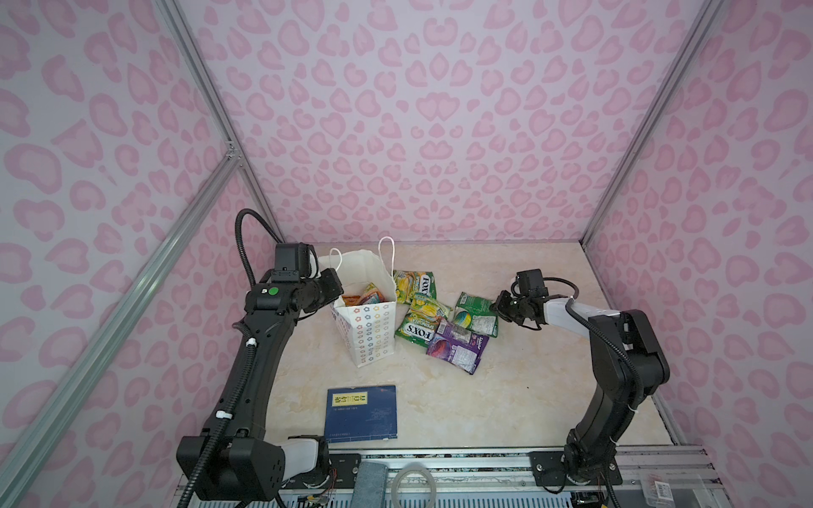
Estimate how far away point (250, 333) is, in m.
0.470
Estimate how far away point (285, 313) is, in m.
0.497
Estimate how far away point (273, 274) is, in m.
0.566
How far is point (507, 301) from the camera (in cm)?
90.4
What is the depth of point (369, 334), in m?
0.806
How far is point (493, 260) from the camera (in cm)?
119.0
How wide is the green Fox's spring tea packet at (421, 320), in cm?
10.6
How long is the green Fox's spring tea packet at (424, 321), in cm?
15.7
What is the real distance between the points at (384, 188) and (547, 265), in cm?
66.4
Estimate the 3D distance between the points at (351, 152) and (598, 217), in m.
0.902
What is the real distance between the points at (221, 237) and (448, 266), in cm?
72.2
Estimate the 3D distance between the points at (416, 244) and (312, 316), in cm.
64.3
